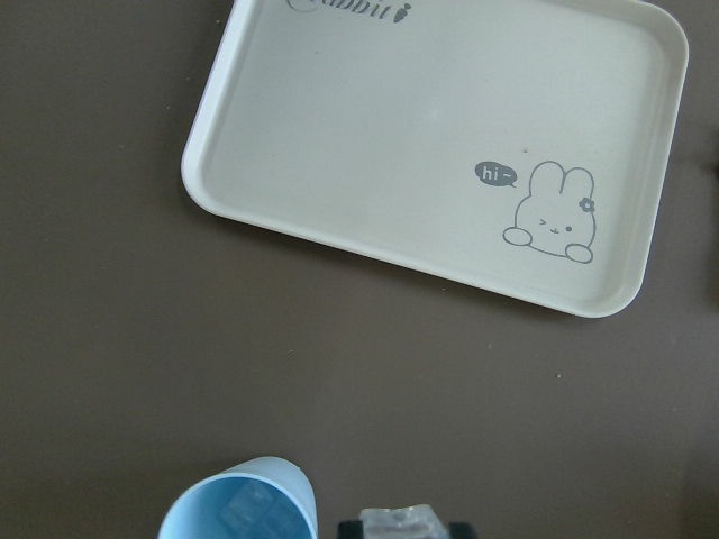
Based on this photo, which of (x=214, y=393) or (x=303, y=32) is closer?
(x=214, y=393)

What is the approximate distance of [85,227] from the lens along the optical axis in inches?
13.81

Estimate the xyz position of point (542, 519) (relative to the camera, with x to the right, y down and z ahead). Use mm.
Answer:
(112, 156, 321)

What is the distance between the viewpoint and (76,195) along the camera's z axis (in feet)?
1.161

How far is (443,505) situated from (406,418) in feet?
0.189

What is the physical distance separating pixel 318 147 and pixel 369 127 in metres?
0.037

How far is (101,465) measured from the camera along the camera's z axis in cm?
33.0

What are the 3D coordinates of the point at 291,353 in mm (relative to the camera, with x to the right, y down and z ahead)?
(-45, 55, 337)

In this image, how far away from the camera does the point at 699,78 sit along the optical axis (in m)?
0.358

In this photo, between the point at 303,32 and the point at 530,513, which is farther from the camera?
the point at 303,32

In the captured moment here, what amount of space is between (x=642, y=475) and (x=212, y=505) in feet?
0.863

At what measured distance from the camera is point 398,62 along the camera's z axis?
1.187ft

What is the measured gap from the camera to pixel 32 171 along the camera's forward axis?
357 millimetres

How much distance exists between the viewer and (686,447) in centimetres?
32.5

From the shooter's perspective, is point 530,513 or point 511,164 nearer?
point 530,513

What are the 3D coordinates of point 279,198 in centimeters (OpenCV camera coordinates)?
(-5.5, -4.7, 35.0)

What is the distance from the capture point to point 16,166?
357 mm

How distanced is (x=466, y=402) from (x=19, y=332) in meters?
0.296

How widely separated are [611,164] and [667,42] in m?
0.096

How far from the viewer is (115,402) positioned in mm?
335

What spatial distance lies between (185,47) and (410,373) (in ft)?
0.902
